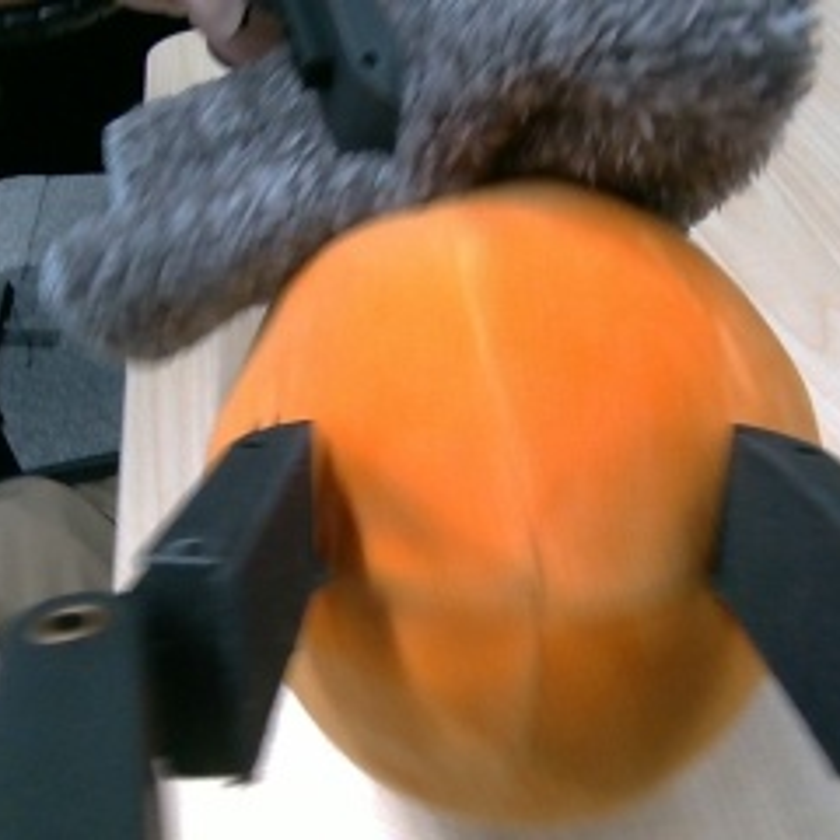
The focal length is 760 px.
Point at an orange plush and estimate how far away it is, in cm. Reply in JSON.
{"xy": [523, 358], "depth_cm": 9.4}
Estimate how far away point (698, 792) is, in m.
0.17
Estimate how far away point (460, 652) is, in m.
0.10
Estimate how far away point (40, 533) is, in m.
0.32
